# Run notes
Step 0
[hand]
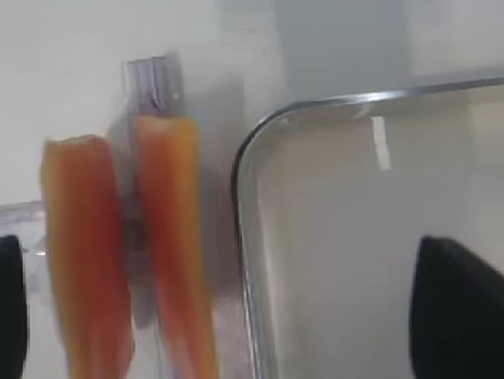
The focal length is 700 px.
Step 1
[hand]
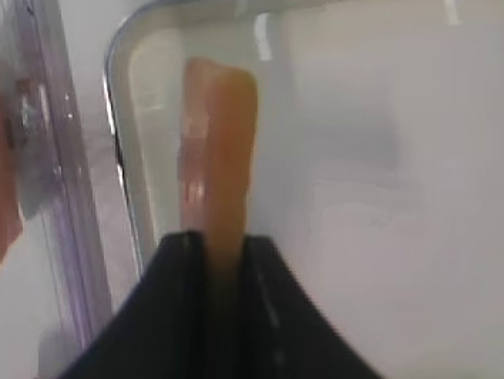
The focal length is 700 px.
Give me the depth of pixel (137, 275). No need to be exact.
Approx. 12 in

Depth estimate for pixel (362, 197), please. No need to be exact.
Approx. 13 in

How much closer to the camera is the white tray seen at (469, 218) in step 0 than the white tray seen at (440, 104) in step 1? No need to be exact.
2 in

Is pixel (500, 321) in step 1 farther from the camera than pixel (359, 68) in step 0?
Yes

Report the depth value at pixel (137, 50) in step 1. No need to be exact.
Approx. 12 in

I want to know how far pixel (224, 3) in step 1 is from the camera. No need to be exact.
Approx. 12 in

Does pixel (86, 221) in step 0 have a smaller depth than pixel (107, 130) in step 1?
Yes

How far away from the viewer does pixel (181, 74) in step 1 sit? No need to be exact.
Approx. 12 in

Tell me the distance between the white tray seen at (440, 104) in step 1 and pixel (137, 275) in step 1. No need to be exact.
Approx. 6 in

